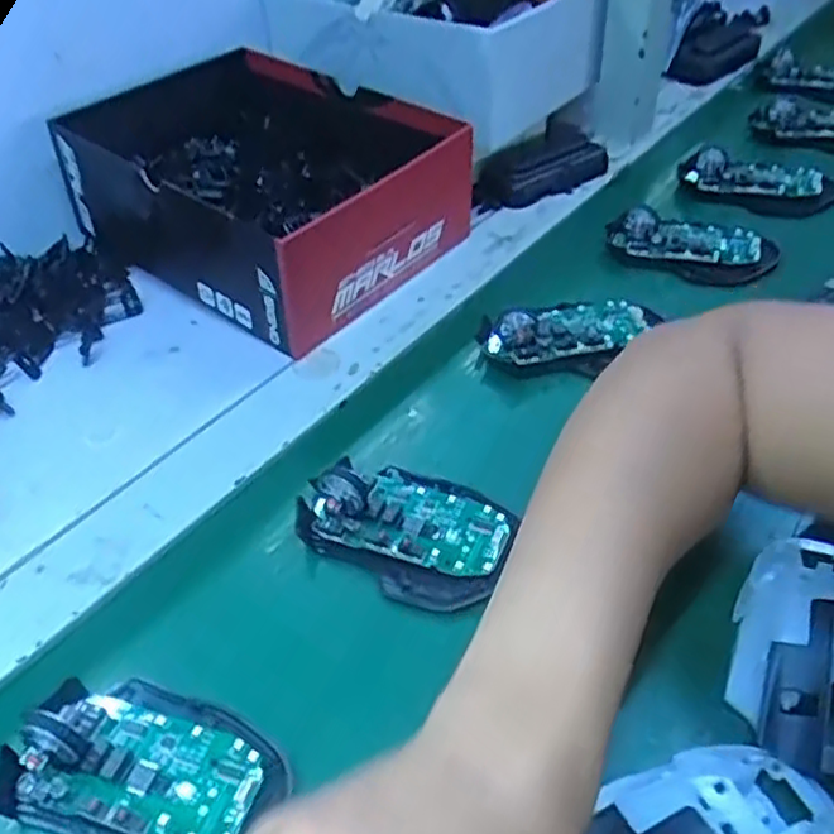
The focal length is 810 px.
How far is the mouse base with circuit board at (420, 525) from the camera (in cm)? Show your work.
Edges: (297, 498), (503, 566)
Actual size ≈ 10.9 cm
Size in the image = sqrt((503 - 297)^2 + (566 - 498)^2) = 217 px
Depth = focal length * actual size / size in the image = 810 * 10.9 / 217 = 40.7 cm
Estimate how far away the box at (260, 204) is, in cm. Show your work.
Edges: (48, 124), (444, 255)
Actual size ≈ 30.5 cm
Size in the image = sqrt((444 - 48)^2 + (255 - 124)^2) = 417 px
Depth = focal length * actual size / size in the image = 810 * 30.5 / 417 = 59.2 cm
